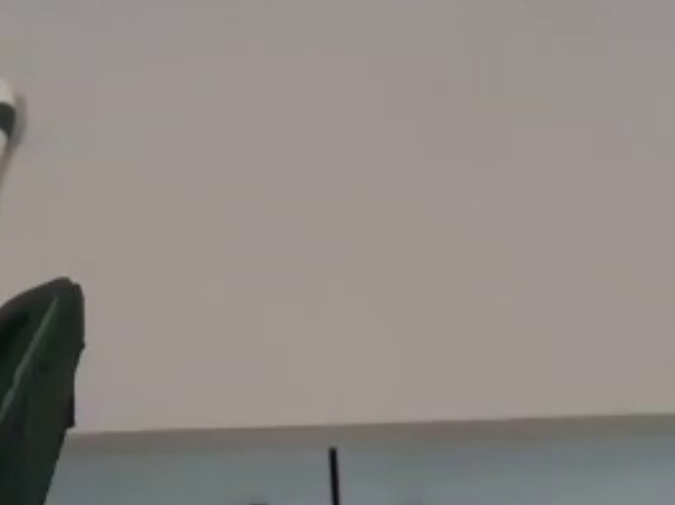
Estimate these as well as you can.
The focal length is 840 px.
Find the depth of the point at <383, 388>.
0.363 m

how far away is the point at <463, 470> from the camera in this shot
0.395 m

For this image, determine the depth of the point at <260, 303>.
0.401 m

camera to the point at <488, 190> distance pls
0.458 m

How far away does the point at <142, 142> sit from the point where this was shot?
0.495 m

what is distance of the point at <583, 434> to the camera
0.354 m

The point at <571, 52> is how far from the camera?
0.561 m

